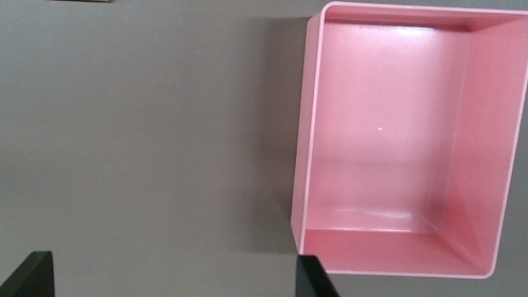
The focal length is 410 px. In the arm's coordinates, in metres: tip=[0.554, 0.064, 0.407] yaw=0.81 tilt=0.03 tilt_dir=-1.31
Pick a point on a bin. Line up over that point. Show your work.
Bin: pixel (306, 132)
Spot straight below the gripper: (199, 114)
Error right in the image ≈ 0.133 m
Error up in the image ≈ -0.016 m
Image right, in the arm's axes = (cos(yaw), sin(yaw)) = (cos(0.81), sin(0.81)) = (0.689, 0.724)
Image up, in the arm's axes = (-sin(yaw), cos(yaw)) = (-0.724, 0.689)
Move = error right × image right + error up × image up = 0.133 × (0.689, 0.724) + (-0.016) × (-0.724, 0.689) = (0.103, 0.085) m
Target = tip + move = (0.554, 0.064) + (0.103, 0.085) = (0.657, 0.149) m
Distance to move = √(0.103² + 0.085²) = 0.134 m
Lined up to begin with (within 0.02 m)? 0.134 ≥ 0.02, so no
